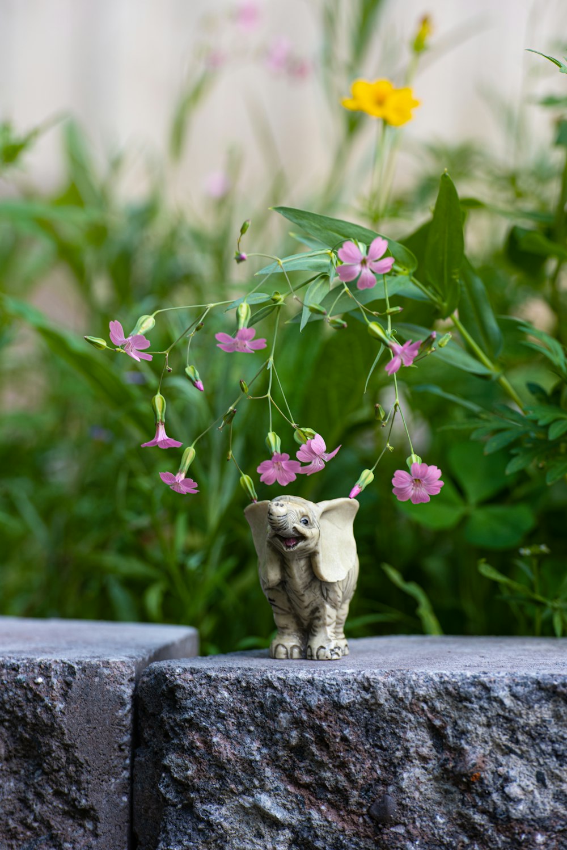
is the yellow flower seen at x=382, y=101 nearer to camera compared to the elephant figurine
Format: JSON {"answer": false}
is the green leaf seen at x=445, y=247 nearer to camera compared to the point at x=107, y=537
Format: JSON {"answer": true}
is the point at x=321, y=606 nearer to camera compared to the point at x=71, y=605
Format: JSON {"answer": true}
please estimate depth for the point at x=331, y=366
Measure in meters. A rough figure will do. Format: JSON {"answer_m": 0.59}
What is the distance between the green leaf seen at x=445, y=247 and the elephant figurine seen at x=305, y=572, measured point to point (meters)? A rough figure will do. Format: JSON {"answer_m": 0.15}
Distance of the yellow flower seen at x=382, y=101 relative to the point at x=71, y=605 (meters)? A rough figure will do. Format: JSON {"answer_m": 0.35}
